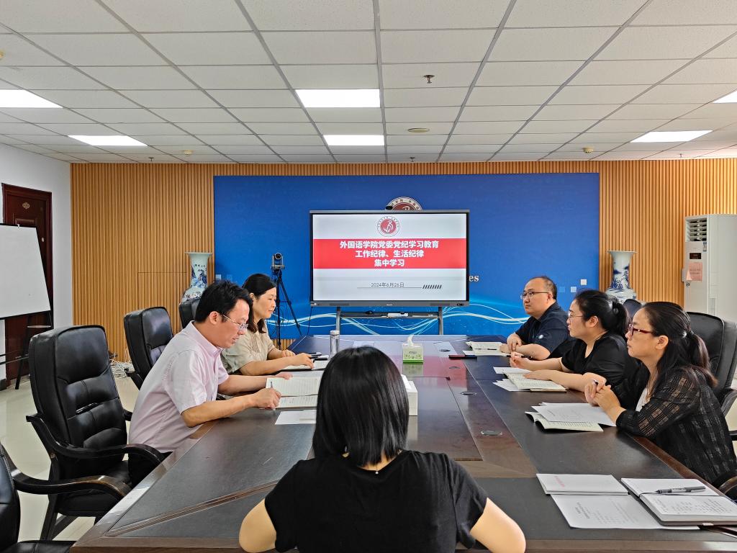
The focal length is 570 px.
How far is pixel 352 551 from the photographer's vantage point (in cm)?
109

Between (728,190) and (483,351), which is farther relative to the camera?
(728,190)

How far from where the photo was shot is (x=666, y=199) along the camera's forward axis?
7852mm

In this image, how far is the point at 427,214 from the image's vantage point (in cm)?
764

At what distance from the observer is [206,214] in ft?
26.2

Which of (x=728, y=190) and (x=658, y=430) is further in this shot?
(x=728, y=190)

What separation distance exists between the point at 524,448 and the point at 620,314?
4.39 ft

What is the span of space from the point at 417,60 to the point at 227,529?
10.6ft

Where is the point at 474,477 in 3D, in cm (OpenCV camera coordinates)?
(31, 59, 166)

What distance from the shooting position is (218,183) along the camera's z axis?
7969 millimetres

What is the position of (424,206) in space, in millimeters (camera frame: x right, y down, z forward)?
(774, -974, 7898)

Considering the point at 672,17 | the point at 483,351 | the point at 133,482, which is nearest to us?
the point at 133,482

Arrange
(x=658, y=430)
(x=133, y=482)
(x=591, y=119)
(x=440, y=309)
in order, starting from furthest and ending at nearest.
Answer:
1. (x=440, y=309)
2. (x=591, y=119)
3. (x=133, y=482)
4. (x=658, y=430)

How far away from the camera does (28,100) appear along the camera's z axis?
469 cm

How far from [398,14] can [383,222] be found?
467cm

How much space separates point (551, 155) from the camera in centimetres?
735

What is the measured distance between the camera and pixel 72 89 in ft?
14.3

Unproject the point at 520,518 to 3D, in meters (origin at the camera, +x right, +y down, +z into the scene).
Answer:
(0.37, 0.59, 1.39)

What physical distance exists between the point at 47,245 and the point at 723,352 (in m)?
7.62

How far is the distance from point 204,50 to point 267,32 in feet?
1.72

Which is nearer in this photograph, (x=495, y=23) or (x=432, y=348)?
(x=495, y=23)

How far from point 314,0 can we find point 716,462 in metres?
2.68

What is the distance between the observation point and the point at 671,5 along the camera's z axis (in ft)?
9.68
